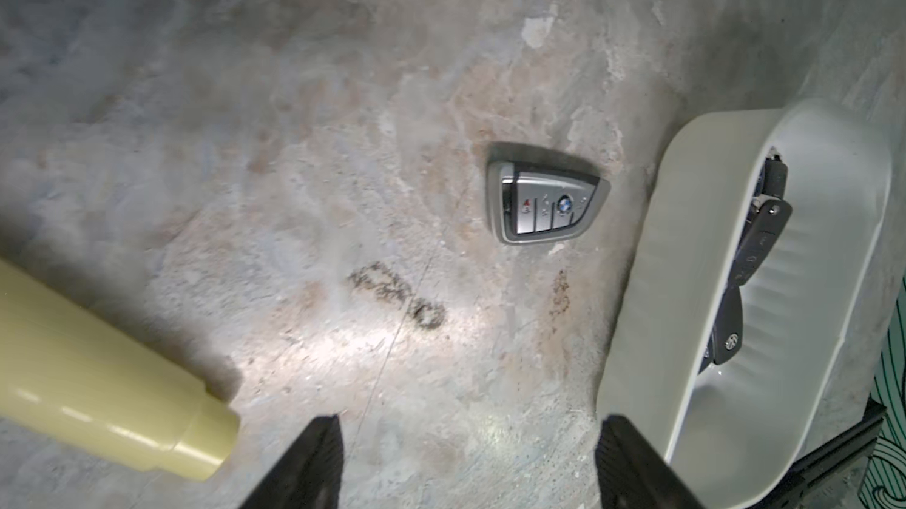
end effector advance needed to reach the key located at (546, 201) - 12.7 cm.
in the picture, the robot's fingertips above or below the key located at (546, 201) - Below.
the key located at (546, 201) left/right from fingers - Right by 4.2 cm.
